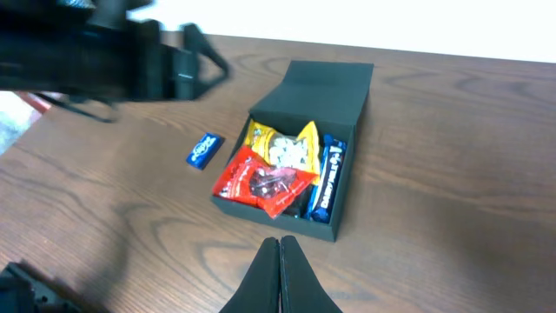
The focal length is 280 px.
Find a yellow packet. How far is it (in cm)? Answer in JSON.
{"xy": [287, 151], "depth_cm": 49.6}
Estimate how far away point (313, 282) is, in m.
0.063
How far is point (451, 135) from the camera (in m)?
0.505
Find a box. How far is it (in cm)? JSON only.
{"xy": [319, 95], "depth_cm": 58.9}
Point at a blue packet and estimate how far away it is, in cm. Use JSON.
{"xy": [321, 203], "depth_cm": 44.4}
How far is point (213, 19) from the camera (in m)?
0.838
